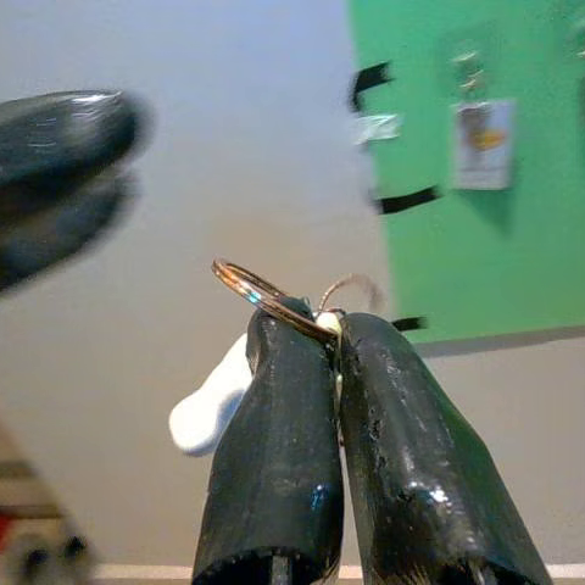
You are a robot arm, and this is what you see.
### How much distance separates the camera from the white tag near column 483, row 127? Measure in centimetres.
44.8 cm

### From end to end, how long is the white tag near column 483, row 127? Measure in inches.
3.1 in

